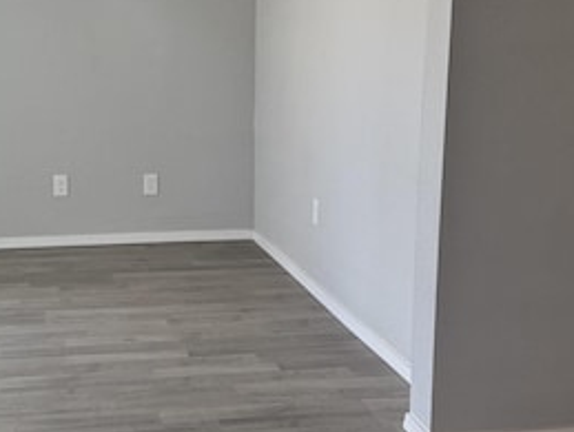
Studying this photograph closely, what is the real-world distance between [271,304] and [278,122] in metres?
1.27

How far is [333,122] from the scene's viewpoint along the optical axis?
4.36 meters

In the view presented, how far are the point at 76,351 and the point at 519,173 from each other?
1.99 meters

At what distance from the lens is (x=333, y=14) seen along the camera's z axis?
4278 millimetres

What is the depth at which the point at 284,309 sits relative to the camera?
4.42 meters

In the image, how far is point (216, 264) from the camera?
5159 millimetres

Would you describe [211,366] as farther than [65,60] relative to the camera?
No

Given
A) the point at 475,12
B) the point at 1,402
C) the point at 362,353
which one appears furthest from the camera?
the point at 362,353

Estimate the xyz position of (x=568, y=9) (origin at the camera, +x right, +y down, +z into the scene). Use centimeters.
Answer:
(88, -65, 278)

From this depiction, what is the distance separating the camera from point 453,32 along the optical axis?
272cm

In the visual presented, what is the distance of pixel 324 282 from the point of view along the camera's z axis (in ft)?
15.0

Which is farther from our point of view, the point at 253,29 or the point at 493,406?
the point at 253,29

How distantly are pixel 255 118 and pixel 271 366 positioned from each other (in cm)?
235

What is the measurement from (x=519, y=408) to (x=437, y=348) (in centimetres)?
37

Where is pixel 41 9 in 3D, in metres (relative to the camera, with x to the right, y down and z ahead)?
(-1.50, -1.25, 5.15)

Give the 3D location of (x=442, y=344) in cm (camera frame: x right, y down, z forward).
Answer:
(50, 41, 292)

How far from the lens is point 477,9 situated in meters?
2.71

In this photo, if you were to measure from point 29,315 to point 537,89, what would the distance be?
2.57 m

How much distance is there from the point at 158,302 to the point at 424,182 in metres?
1.92

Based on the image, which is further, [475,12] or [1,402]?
[1,402]

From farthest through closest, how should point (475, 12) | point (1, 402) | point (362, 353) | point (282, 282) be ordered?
point (282, 282), point (362, 353), point (1, 402), point (475, 12)

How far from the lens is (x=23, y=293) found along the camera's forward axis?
4479 millimetres

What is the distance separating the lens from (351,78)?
4.09m
